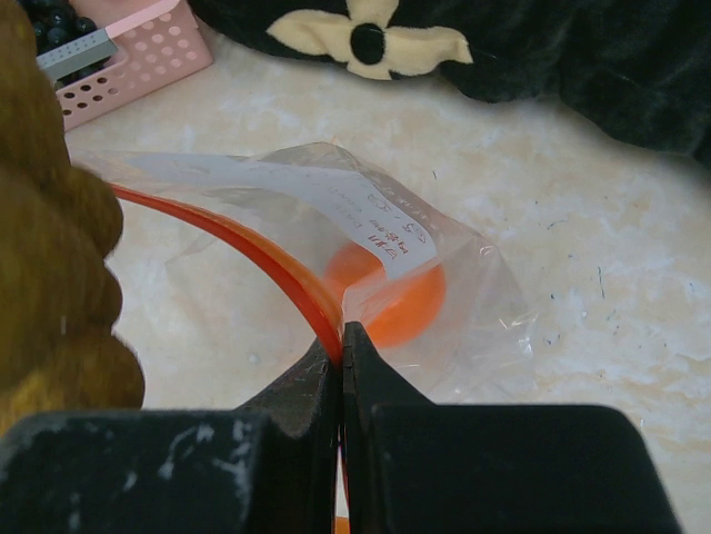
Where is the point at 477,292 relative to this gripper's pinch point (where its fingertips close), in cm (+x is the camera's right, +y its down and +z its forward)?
(9.5, -0.4, 17.9)

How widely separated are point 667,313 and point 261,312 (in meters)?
0.31

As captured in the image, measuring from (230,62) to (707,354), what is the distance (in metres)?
0.45

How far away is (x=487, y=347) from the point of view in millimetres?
322

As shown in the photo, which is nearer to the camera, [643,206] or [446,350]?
[446,350]

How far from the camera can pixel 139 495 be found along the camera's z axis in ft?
0.10

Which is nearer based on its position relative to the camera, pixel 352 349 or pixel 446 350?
pixel 352 349

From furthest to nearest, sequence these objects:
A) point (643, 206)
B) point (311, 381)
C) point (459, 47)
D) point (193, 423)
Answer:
point (643, 206) > point (459, 47) > point (311, 381) > point (193, 423)

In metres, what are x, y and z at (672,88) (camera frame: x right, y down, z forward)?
(0.201, -0.115, 0.272)

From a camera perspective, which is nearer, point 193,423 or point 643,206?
point 193,423

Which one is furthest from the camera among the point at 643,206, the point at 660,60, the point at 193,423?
the point at 643,206

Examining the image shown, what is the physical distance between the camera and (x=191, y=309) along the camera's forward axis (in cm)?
35.0

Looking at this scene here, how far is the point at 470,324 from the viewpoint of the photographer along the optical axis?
323mm

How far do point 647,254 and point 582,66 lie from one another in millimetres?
149

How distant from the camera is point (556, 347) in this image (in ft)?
1.06

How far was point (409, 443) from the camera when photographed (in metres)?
0.03

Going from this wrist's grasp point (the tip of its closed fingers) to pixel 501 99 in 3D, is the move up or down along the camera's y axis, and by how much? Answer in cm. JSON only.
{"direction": "up", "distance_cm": 14.7}

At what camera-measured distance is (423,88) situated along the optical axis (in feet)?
1.23

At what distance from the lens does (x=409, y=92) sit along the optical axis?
37.4 cm

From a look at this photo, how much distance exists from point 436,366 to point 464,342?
0.03 m

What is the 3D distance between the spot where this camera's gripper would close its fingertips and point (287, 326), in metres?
0.20

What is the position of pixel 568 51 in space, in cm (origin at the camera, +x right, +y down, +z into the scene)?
(14.3, -14.7, 29.0)

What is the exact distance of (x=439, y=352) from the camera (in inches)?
12.51

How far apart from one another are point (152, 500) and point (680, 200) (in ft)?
1.36

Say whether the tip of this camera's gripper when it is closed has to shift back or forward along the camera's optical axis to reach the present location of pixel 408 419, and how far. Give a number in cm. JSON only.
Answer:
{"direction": "back", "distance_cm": 11.5}

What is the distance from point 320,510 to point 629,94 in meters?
0.33

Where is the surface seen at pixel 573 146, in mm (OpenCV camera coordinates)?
(179, -102, 353)
